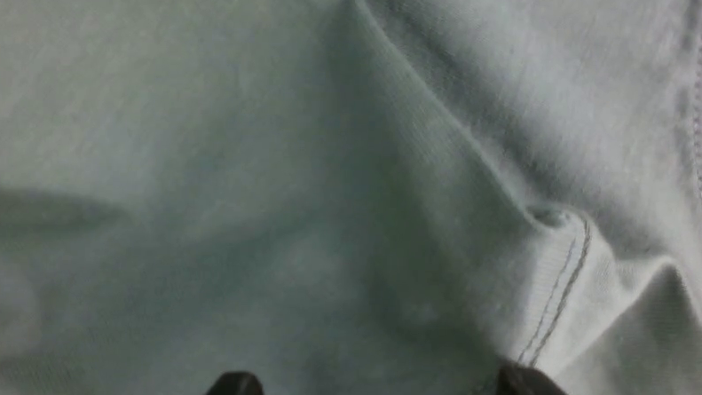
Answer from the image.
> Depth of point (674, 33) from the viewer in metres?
~0.155 metres
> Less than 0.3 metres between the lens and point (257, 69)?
yes
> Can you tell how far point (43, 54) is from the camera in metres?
~0.152 metres
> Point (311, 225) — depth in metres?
~0.151 metres
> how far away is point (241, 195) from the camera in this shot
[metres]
~0.153 metres
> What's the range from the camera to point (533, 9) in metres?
~0.153 metres
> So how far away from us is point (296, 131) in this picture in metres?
~0.151 metres
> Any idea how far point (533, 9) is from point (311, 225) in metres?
~0.058 metres
